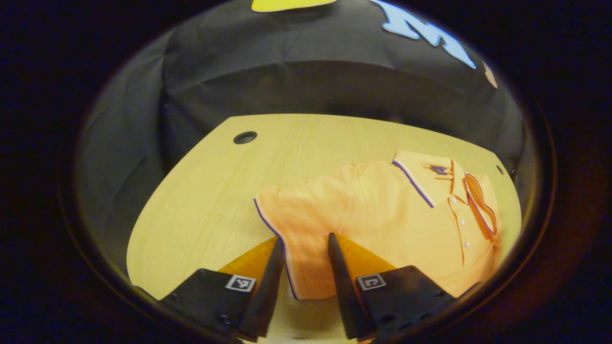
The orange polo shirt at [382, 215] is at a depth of 17 centimeters.
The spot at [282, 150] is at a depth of 27 centimeters.
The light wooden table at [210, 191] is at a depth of 20 centimeters.
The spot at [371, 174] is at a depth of 21 centimeters.
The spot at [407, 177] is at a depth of 21 centimeters.
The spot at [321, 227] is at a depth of 16 centimeters.
